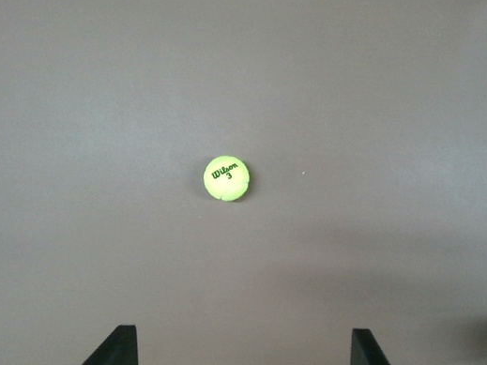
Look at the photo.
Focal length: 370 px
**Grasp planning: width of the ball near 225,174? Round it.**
I'd say 3 in.

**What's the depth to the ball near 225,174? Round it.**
The ball near 225,174 sits about 21 in away.

